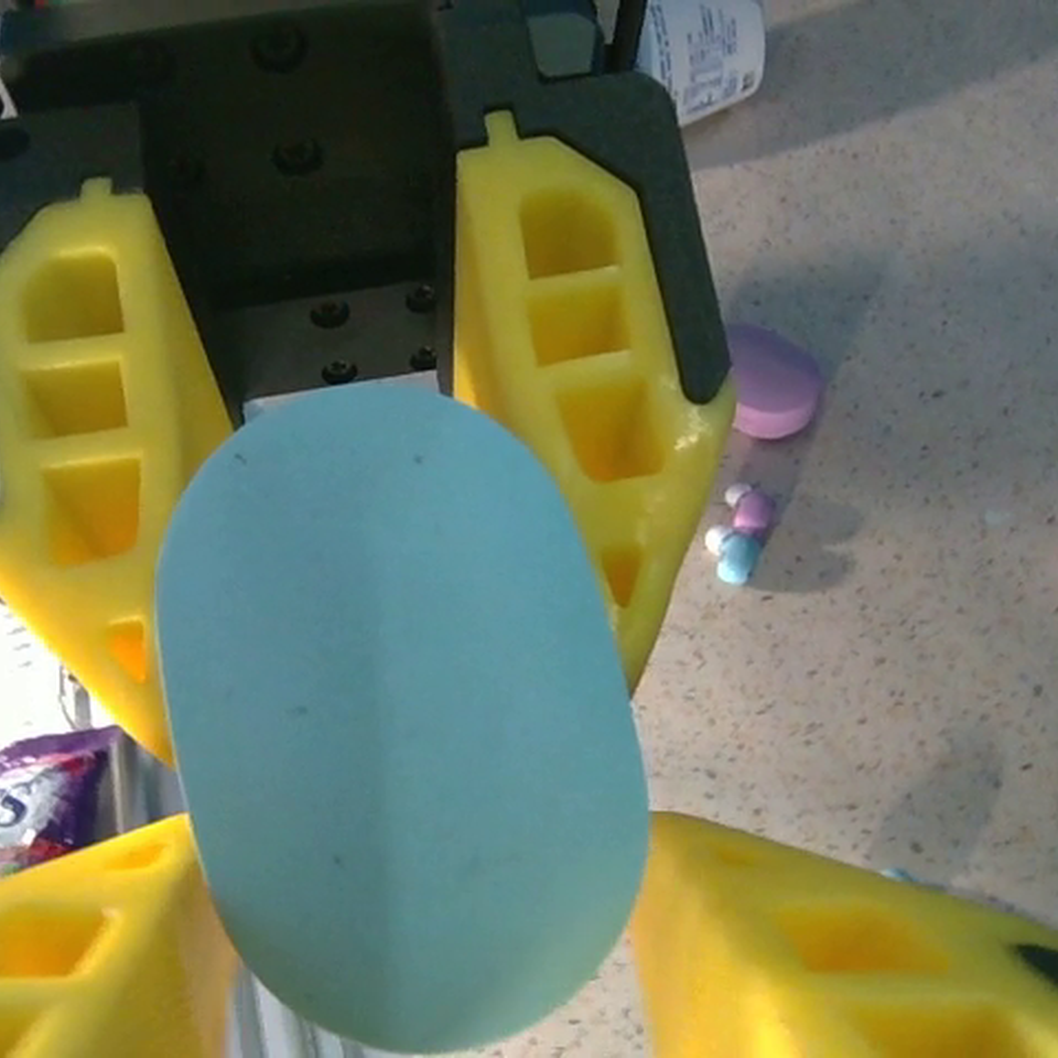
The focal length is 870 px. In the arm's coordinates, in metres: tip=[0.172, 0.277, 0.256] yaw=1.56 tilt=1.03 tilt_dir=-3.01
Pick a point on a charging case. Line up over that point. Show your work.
Charging case: at (397, 728)
Spot straight below the gripper: (434, 858)
Error right in the picture ~ 0.003 m
Error up in the picture ~ 0.005 m
Picture right, in the arm's axes = (cos(yaw), sin(yaw)) = (cos(1.56), sin(1.56)) = (0.011, 1.000)
Picture up, in the arm's axes = (-sin(yaw), cos(yaw)) = (-1.000, 0.011)
Move = error right * picture right + error up * picture up = 0.003 * (0.011, 1.000) + 0.005 * (-1.000, 0.011) = (-0.005, 0.003) m
New position = tip + move = (0.172, 0.277) + (-0.005, 0.003) = (0.167, 0.280) m
Length of the move = sqrt((-0.005)**2 + 0.003**2) = 0.006 m
Already lined up (within 0.02 m)? 0.006 < 0.02, so yes
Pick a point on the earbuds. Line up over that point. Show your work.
Earbuds: at (739, 536)
Spot straight below the gripper: (434, 858)
Error right in the picture ~ 0.075 m
Error up in the picture ~ 0.167 m
Picture right, in the arm's axes = (cos(yaw), sin(yaw)) = (cos(1.56), sin(1.56)) = (0.011, 1.000)
Picture up, in the arm's axes = (-sin(yaw), cos(yaw)) = (-1.000, 0.011)
Move = error right * picture right + error up * picture up = 0.075 * (0.011, 1.000) + 0.167 * (-1.000, 0.011) = (-0.166, 0.077) m
New position = tip + move = (0.172, 0.277) + (-0.166, 0.077) = (0.006, 0.354) m
Length of the move = sqrt((-0.166)**2 + 0.077**2) = 0.183 m
Already lined up (within 0.02 m)? 0.183 >= 0.02, so no
